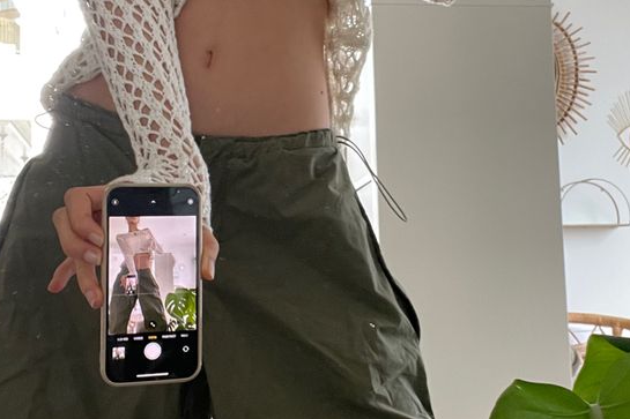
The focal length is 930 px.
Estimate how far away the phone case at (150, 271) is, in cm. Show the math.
Edge pixels: (151, 184), (151, 383)
Real size ≈ 9.4 cm
Size in pixels = 383 - 184 = 199 px
Depth = focal length × real size / size in pixels = 930 × 9.4 / 199 = 43.9 cm
